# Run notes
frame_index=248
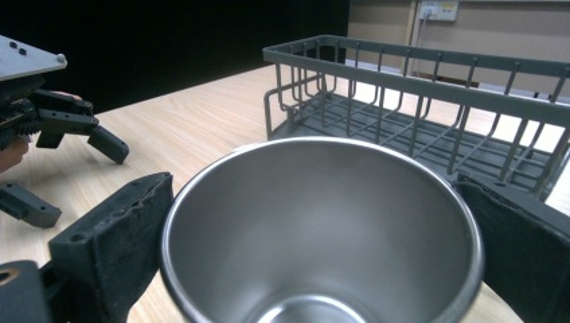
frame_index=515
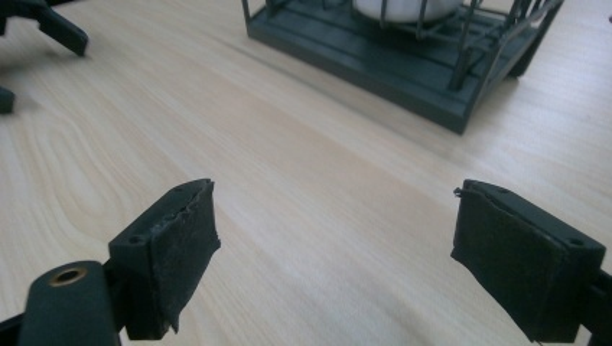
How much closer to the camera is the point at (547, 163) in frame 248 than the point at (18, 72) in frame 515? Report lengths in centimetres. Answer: 12.9
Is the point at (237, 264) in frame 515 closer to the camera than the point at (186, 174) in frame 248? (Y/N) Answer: Y
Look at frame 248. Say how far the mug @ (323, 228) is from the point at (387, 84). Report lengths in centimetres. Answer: 11.5
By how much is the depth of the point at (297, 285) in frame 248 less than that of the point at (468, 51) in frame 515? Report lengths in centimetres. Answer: 5.6
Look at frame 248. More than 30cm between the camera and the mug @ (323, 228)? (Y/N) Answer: N
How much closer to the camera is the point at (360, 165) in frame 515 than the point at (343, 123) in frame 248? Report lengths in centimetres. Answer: 11.1
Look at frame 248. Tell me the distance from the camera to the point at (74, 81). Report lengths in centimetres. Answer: 75.7
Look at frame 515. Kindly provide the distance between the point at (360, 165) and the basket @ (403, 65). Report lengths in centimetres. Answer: 9.0
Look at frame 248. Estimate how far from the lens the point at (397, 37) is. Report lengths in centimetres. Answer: 165.3
